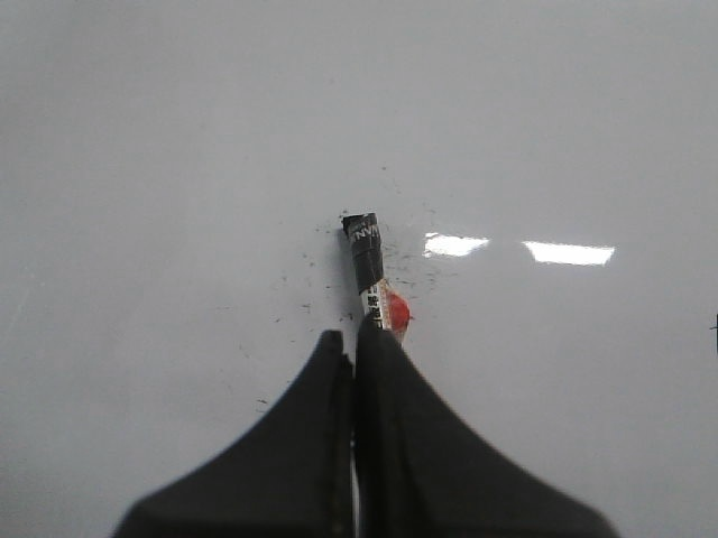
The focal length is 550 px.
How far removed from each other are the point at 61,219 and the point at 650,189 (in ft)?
1.283

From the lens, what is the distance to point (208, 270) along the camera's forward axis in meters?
0.369

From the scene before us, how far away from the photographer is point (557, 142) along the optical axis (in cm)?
36.2

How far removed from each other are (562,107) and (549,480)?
9.45 inches

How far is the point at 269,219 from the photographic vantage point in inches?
14.51

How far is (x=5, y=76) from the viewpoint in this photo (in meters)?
0.385

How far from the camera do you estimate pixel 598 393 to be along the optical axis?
1.154 feet

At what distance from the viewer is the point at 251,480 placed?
6.4 cm

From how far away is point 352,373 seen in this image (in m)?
0.120

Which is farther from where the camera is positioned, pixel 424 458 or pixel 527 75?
pixel 527 75

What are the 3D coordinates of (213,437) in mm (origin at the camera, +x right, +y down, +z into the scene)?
(-95, 126, 360)

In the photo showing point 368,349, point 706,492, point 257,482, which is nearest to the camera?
point 257,482

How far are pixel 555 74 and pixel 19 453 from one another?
0.432 m

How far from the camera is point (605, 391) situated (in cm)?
35.2

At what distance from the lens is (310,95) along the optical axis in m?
0.371

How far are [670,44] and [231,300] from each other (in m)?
0.332

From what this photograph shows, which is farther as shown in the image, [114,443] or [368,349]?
[114,443]

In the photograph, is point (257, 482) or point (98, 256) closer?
point (257, 482)

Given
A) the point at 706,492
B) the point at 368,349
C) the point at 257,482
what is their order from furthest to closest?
the point at 706,492 > the point at 368,349 > the point at 257,482

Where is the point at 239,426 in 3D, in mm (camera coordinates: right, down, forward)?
(-78, 119, 360)

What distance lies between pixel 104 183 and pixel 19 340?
11.9 centimetres

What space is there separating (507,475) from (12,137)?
419 millimetres

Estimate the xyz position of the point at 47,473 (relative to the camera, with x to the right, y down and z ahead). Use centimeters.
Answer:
(-20.5, 15.1, 36.4)
